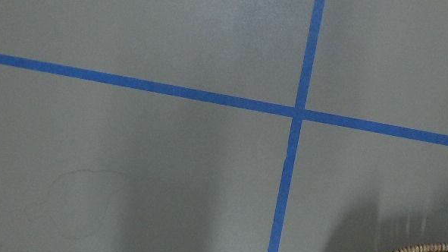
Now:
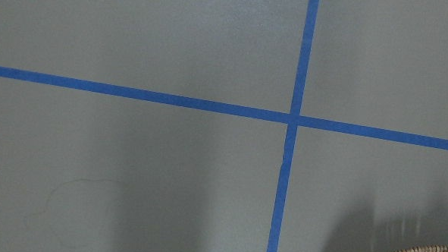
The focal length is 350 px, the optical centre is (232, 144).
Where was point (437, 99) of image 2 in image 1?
[445, 95]
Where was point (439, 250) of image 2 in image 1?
[444, 248]
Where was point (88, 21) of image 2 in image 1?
[94, 11]
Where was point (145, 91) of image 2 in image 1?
[150, 82]
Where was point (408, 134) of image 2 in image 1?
[414, 131]
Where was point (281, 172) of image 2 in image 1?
[285, 166]
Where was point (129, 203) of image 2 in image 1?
[130, 194]
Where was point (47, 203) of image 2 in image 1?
[48, 192]
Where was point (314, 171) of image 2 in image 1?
[319, 166]
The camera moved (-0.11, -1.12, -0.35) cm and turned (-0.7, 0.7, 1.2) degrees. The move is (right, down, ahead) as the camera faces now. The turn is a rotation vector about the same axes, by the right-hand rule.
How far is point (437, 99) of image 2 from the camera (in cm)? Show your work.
In image 1: (445, 95)
Lens distortion: small
Corrected for the turn = (445, 95) rotated by (0.7, -0.7, -1.2) degrees = (438, 87)
Parallax in y = 87 − 99 = -12 px
Pixels from centre = 87 − 144 = -57 px
Depth = (focal length × move down − pixels from centre × move ahead) ÷ parallax = (350 × (-1.12) − (-57) × (-0.35)) ÷ (-12) = (-392 − 19.95) ÷ (-12) = -411.95 ÷ (-12) = 34.3 cm
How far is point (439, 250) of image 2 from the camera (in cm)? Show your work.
In image 1: (444, 248)
Lens distortion: small
Corrected for the turn = (444, 248) rotated by (0.7, -0.7, -1.2) degrees = (440, 238)
Parallax in y = 238 − 250 = -12 px
Pixels from centre = 238 − 144 = 94 px
Depth = (focal length × move down − pixels from centre × move ahead) ÷ parallax = (350 × (-1.12) − 94 × (-0.35)) ÷ (-12) = (-392 − (-32.9)) ÷ (-12) = -359.1 ÷ (-12) = 29.9 cm
